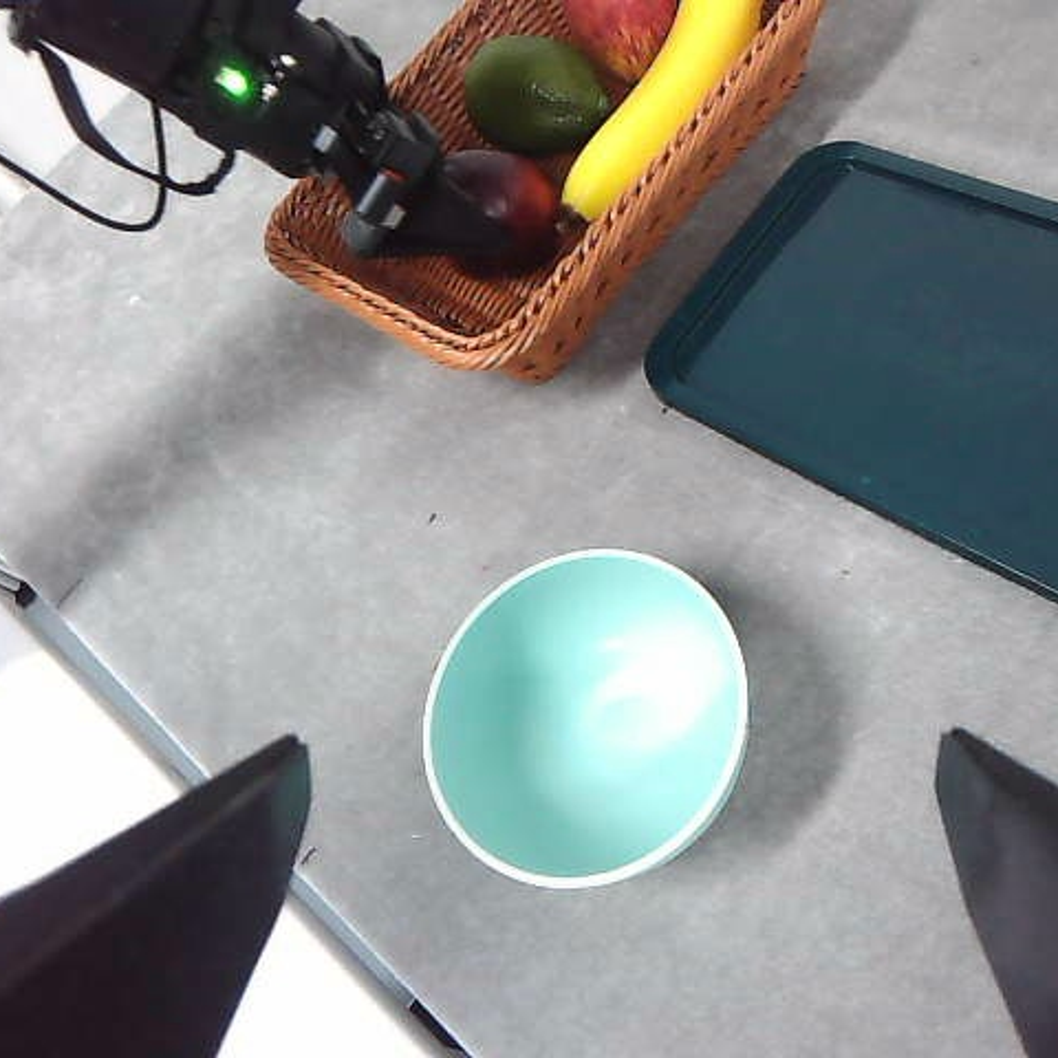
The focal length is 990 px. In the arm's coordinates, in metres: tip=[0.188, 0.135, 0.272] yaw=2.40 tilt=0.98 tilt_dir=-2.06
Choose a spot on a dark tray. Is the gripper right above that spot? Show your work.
Dark tray: at (1054, 386)
Going straight down, the gripper lands at: (886, 1006)
Gap right in the image ≈ 0.096 m
Gap up in the image ≈ 0.219 m
Image right, in the arm's axes = (cos(yaw), sin(yaw)) = (cos(2.40), sin(2.40)) = (-0.737, 0.675)
Image up, in the arm's axes = (-sin(yaw), cos(yaw)) = (-0.675, -0.737)
Move = gap right × image right + gap up × image up = 0.096 × (-0.737, 0.675) + 0.219 × (-0.675, -0.737) = (-0.219, -0.097) m
New position = tip + move = (0.188, 0.135) + (-0.219, -0.097) = (-0.031, 0.038) m
Length of the move = √((-0.219)² + (-0.097)²) = 0.240 m
Lined up (within 0.02 m)? 0.240 ≥ 0.02, so no
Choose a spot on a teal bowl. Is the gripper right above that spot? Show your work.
Teal bowl: at (589, 693)
Going straight down, the gripper lands at: (886, 1006)
Gap right in the image ≈ -0.102 m
Gap up in the image ≈ 0.116 m
Image right, in the arm's axes = (cos(yaw), sin(yaw)) = (cos(2.40), sin(2.40)) = (-0.737, 0.675)
Image up, in the arm's axes = (-sin(yaw), cos(yaw)) = (-0.675, -0.737)
Move = gap right × image right + gap up × image up = -0.102 × (-0.737, 0.675) + 0.116 × (-0.675, -0.737) = (-0.003, -0.154) m
New position = tip + move = (0.188, 0.135) + (-0.003, -0.154) = (0.185, -0.019) m
Length of the move = √((-0.003)² + (-0.154)²) = 0.154 m
Lined up (within 0.02 m)? 0.154 ≥ 0.02, so no
